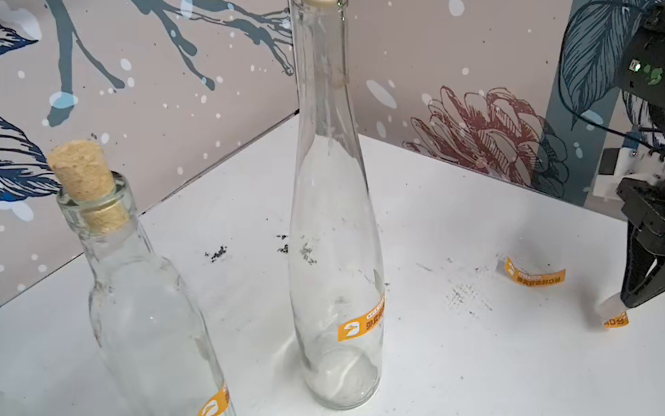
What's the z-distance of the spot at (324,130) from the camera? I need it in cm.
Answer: 28.8 centimeters
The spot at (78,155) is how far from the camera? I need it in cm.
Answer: 21.9 centimeters
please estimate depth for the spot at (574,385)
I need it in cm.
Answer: 41.3 centimeters
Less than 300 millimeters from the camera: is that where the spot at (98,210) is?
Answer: Yes
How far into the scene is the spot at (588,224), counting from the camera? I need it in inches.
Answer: 23.4 inches
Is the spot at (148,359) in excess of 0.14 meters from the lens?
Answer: Yes
